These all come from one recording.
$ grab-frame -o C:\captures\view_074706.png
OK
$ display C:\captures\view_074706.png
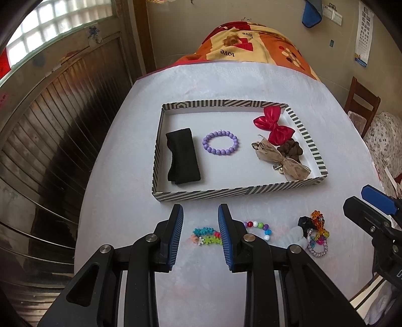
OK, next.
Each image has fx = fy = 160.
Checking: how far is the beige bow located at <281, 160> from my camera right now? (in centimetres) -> The beige bow located at <281, 160> sits about 26.3 cm away.
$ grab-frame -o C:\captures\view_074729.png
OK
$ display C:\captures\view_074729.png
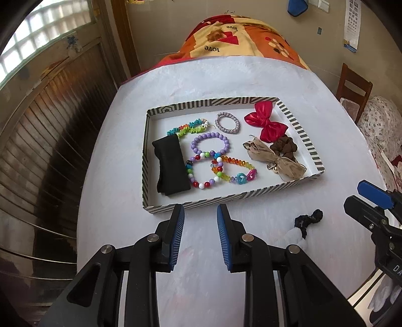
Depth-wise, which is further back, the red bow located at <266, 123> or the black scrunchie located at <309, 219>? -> The more distant is the red bow.
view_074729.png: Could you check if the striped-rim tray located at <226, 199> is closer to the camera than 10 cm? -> No
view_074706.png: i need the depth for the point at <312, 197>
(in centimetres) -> It's roughly 24.8 cm from the lens.
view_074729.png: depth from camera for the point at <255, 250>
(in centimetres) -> Roughly 6.8 cm.
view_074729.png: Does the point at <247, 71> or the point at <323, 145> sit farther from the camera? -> The point at <247, 71> lies farther out.
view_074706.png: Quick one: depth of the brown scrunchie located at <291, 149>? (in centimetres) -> The brown scrunchie located at <291, 149> sits about 28.3 cm away.
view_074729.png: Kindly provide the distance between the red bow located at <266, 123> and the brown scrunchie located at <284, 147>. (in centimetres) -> It comes to 6.7 cm.
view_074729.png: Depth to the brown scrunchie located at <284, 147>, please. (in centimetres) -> Estimated at 27.7 cm.
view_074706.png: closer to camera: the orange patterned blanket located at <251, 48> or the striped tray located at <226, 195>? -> the striped tray
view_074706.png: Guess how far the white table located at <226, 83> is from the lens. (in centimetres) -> 41.3 cm.
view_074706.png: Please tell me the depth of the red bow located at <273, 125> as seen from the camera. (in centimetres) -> It's roughly 31.7 cm from the lens.
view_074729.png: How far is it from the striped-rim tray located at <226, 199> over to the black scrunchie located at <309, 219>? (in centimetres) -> It comes to 14.9 cm.
